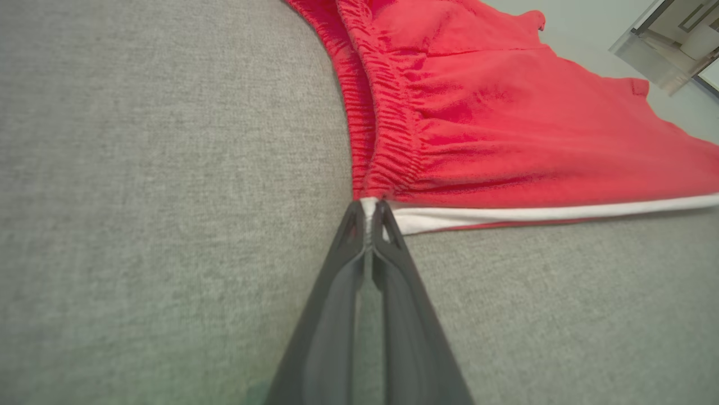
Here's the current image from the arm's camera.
How far into the scene is point x=536, y=105, counting from the camera in m?
Answer: 0.179 m.
Please estimate how far point x=252, y=207 lies from point x=61, y=84. (in m)
Answer: 0.092 m.
What's the distance from my viewpoint to point x=61, y=84 in m?
Answer: 0.099 m.
Between point x=593, y=379 and point x=68, y=223, which is further from where the shot was taken?
Answer: Point x=593, y=379.
the depth at point x=537, y=385 in m?
Answer: 0.094 m.
So how far away from us is point x=144, y=116 in this picture in m?
Answer: 0.101 m.
So how far away from us is point x=252, y=207 in this picture in m?
Answer: 0.095 m.
What's the as-the-crow-flies distance from point x=144, y=116 to point x=68, y=223 in m?
Answer: 0.045 m.
